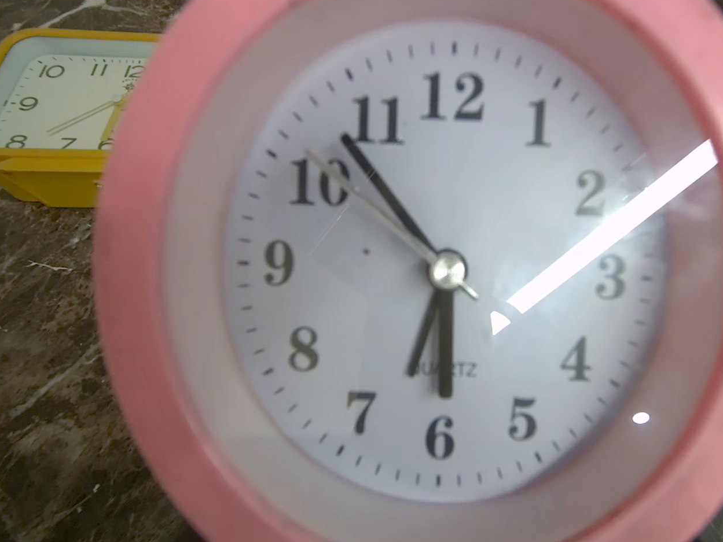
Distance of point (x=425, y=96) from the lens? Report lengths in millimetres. About 66 mm.
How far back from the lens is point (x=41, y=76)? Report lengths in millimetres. Roughly 288 mm.
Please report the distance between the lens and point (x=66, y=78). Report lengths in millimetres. Roughly 286 mm.
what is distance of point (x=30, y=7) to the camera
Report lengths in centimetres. Close to 36.2 cm.
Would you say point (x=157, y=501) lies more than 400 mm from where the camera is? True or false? false
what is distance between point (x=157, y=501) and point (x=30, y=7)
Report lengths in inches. approx 14.9 in
